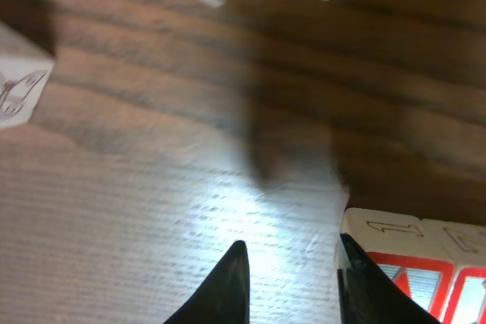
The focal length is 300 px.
forward distance from the gripper tips along the gripper's axis to the cube at (391, 235) = 0.01 metres
Cam view up-or-down from the tool axis for the block at (21, 65) = up
left/right shift for the block at (21, 65) = left 0.08 metres
the cube at (391, 235) L/R of the gripper = right
